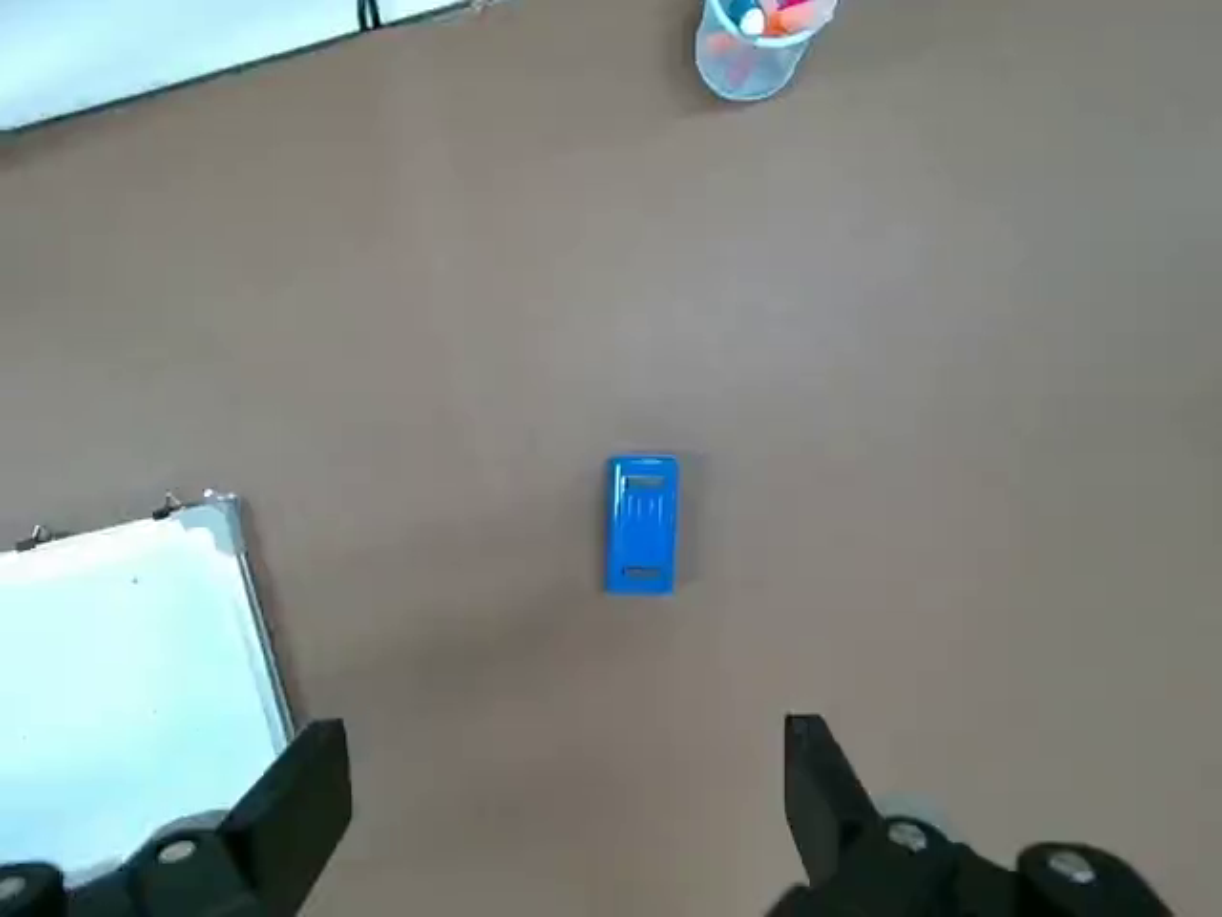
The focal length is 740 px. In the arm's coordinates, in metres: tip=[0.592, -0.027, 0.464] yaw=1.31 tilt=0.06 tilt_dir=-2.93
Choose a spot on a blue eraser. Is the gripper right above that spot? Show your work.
Blue eraser: pixel (642, 482)
Where the gripper would land: (620, 498)
Gap right in the image ≈ 0.018 m
Gap up in the image ≈ 0.012 m
Image right, in the arm's axes = (cos(yaw), sin(yaw)) = (cos(1.31), sin(1.31)) = (0.258, 0.966)
Image up, in the arm's axes = (-sin(yaw), cos(yaw)) = (-0.966, 0.258)
Move = gap right * image right + gap up * image up = 0.018 * (0.258, 0.966) + 0.012 * (-0.966, 0.258) = (-0.007, 0.020) m
Target = tip + move = (0.592, -0.027) + (-0.007, 0.020) = (0.585, -0.007) m
Distance to move = sqrt((-0.007)^2 + 0.020^2) = 0.021 m
Lined up (within 0.02 m)? 0.021 >= 0.02, so no
